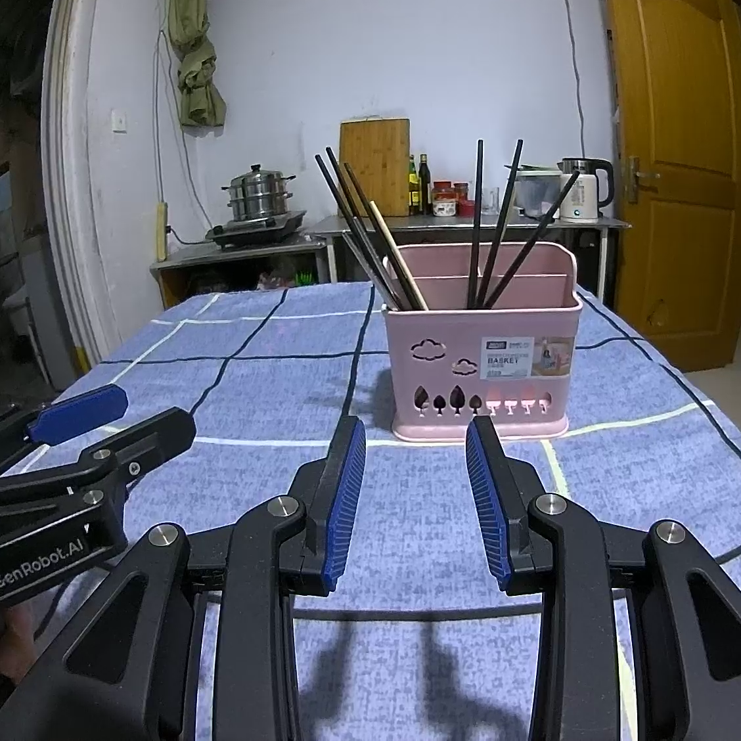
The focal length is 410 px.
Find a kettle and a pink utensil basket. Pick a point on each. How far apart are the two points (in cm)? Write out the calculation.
Kettle: at (581, 205), depth: about 129.3 cm
Pink utensil basket: at (500, 362), depth: about 28.9 cm
Difference in the image plane: about 70.3 cm
Depth difference = 129.3 - 28.9 = 100.4 cm
Straight-line distance = sqrt(difference in the image plane^2 + depth difference^2) = sqrt(70.3^2 + 100.4^2) = 122.6 cm
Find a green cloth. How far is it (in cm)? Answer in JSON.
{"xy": [202, 108], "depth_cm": 146.0}
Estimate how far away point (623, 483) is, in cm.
24.3
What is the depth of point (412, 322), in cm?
28.3
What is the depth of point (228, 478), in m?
0.277
